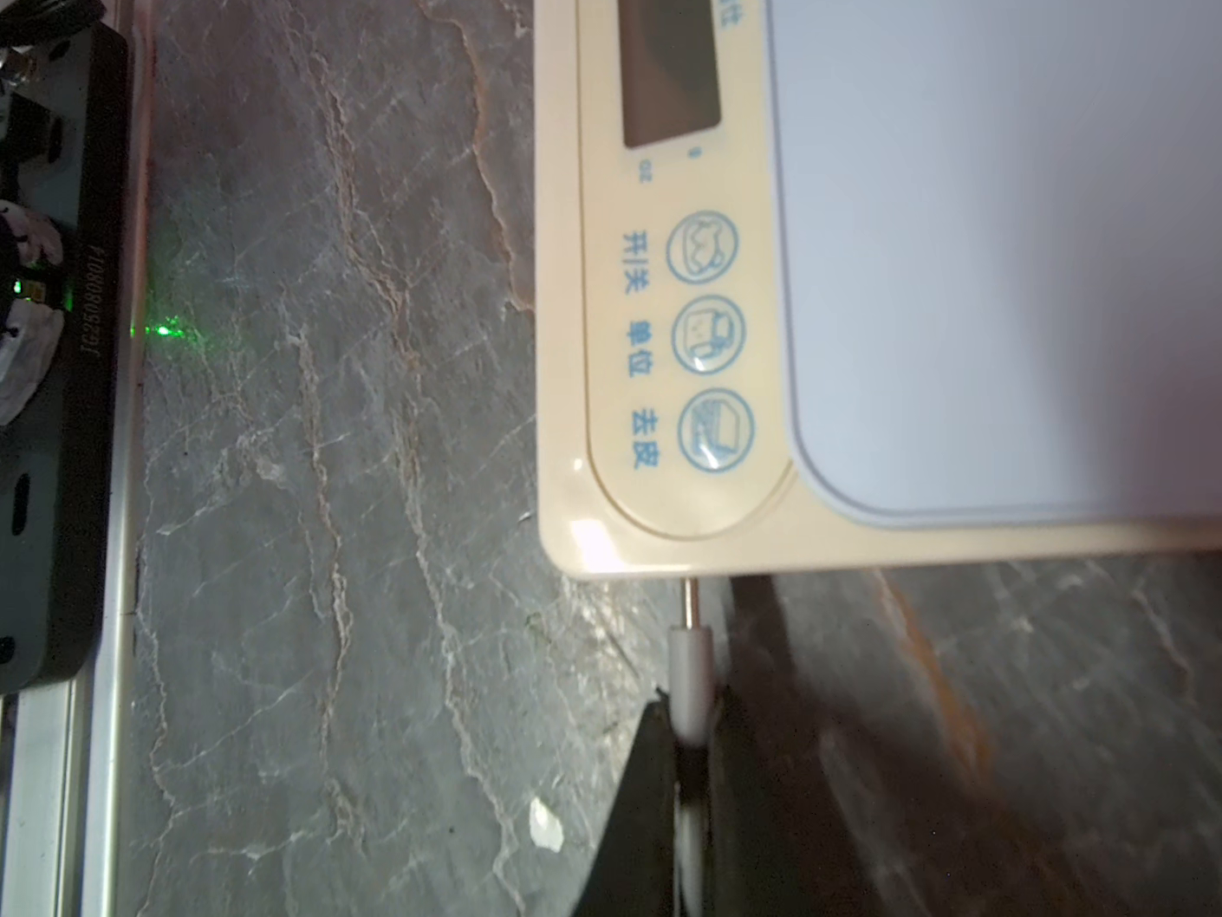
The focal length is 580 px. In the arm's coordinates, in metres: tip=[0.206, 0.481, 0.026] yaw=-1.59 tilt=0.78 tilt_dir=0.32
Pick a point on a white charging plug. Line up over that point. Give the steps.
White charging plug: at (692, 660)
Where the gripper would land: (696, 724)
Error right in the picture ≈ 0.005 m
Error up in the picture ≈ 0.013 m
Picture right, in the arm's axes = (cos(yaw), sin(yaw)) = (cos(-1.59), sin(-1.59)) = (-0.019, -1.000)
Picture up, in the arm's axes = (-sin(yaw), cos(yaw)) = (1.000, -0.019)
Move = error right · picture right + error up · picture up = 0.005 · (-0.019, -1.000) + 0.013 · (1.000, -0.019) = (0.013, -0.005) m
Target = tip + move = (0.206, 0.481) + (0.013, -0.005) = (0.219, 0.476) m
Distance to move = √(0.013² + (-0.005)²) = 0.014 m
Lined up already (within 0.02 m)? 0.014 < 0.02, so yes
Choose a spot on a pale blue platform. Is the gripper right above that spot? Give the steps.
Pale blue platform: at (1114, 213)
Where the gripper would land: (696, 724)
Error right in the picture ≈ 0.064 m
Error up in the picture ≈ 0.064 m
Picture right, in the arm's axes = (cos(yaw), sin(yaw)) = (cos(-1.59), sin(-1.59)) = (-0.019, -1.000)
Picture up, in the arm's axes = (-sin(yaw), cos(yaw)) = (1.000, -0.019)
Move = error right · picture right + error up · picture up = 0.064 · (-0.019, -1.000) + 0.064 · (1.000, -0.019) = (0.063, -0.065) m
Target = tip + move = (0.206, 0.481) + (0.063, -0.065) = (0.269, 0.416) m
Distance to move = √(0.063² + (-0.065)²) = 0.091 m
Lined up (within 0.02 m)? 0.091 ≥ 0.02, so no
